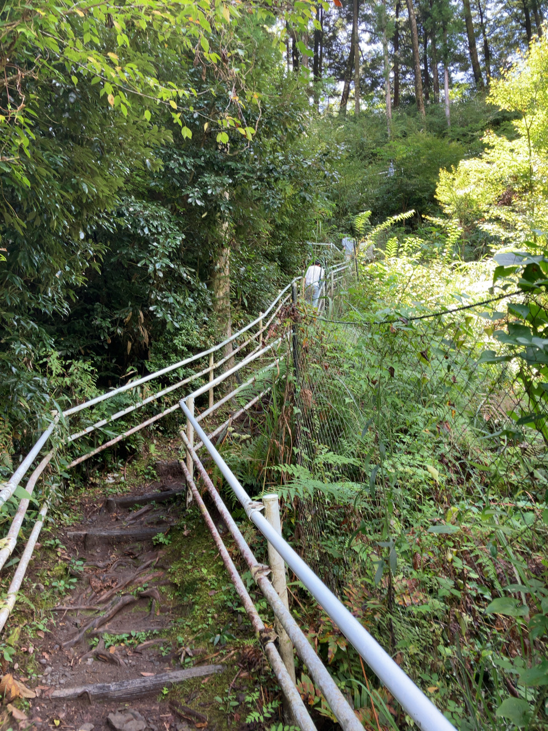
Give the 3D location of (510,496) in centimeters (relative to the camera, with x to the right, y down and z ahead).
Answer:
(128, 71, 240)

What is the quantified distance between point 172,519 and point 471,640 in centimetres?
258

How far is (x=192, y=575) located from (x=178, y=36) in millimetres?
4534

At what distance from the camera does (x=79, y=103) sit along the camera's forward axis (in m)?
3.38

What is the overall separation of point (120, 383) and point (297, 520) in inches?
153

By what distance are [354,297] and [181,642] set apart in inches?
149

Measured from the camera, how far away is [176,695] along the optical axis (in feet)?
6.57

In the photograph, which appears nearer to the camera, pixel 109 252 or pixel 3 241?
pixel 3 241

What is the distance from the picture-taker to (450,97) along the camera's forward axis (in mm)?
23625

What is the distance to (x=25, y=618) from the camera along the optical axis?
2.47 m

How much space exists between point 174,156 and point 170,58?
1.52 metres

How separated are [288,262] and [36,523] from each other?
9.14 meters

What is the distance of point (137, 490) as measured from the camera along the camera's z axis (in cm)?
462

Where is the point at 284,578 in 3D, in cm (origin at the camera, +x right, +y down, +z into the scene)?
(4, 89, 185)

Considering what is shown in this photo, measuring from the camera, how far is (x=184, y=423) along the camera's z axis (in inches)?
242

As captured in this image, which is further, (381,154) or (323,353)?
(381,154)

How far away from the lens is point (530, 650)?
5.07ft

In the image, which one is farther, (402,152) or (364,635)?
(402,152)

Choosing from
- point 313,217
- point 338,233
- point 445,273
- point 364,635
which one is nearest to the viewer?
point 364,635

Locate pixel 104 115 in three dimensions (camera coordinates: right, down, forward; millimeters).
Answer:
(-1388, -2048, 3627)

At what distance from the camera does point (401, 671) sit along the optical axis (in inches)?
30.1

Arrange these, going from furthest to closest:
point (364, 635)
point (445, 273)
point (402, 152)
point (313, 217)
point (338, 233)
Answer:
point (402, 152), point (338, 233), point (313, 217), point (445, 273), point (364, 635)

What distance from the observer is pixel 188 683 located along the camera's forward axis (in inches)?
81.0
